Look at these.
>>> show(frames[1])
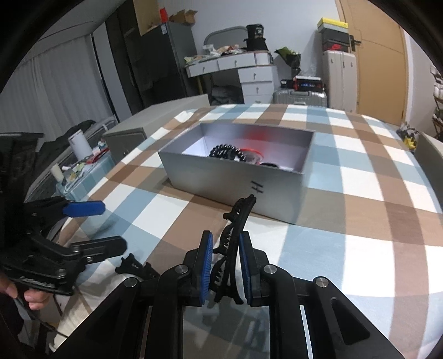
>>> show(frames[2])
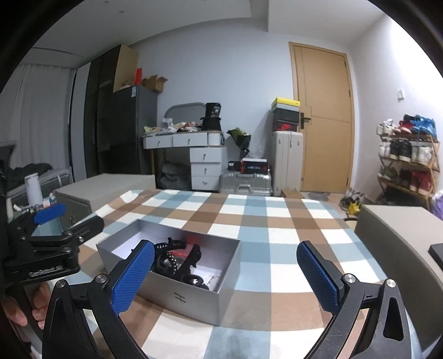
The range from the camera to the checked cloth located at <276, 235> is 0.342 m.
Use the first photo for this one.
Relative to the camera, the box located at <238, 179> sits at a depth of 0.166 m.
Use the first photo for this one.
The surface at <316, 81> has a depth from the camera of 1.008 m.
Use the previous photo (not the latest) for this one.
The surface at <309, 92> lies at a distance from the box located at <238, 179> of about 1.390 m.
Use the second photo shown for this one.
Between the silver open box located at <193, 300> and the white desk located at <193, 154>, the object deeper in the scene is the white desk.
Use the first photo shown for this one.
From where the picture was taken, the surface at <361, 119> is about 0.346 m away.
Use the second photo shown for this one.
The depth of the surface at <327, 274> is 0.068 m.
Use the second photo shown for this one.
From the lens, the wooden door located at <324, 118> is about 1.816 m away.
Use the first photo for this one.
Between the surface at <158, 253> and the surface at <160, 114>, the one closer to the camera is the surface at <158, 253>.
